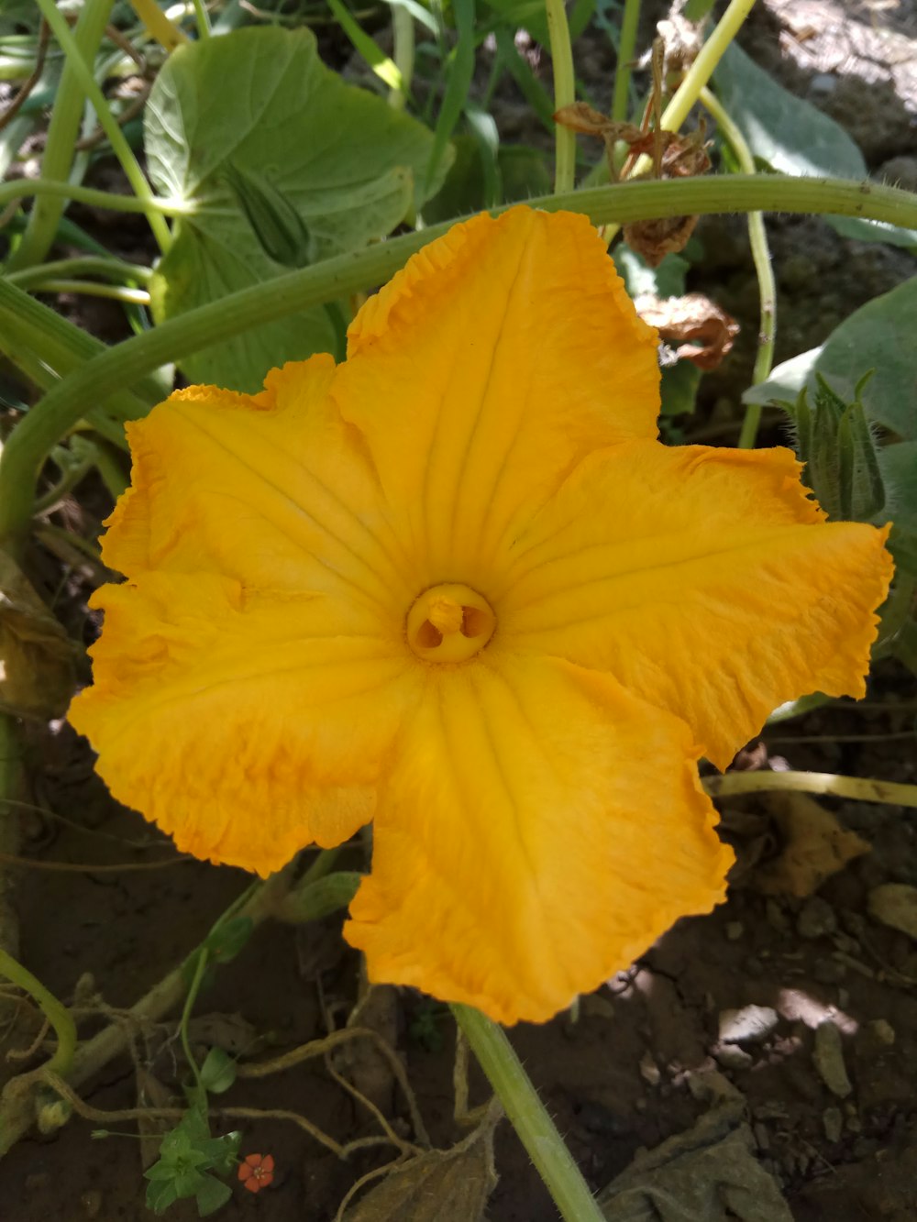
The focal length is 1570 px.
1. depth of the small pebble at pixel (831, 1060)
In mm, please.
386 mm.
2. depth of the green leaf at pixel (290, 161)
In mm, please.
436 mm.
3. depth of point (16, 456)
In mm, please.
384 mm.
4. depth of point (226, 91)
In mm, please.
428 mm.
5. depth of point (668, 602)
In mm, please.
301 mm.
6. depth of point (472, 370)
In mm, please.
310 mm.
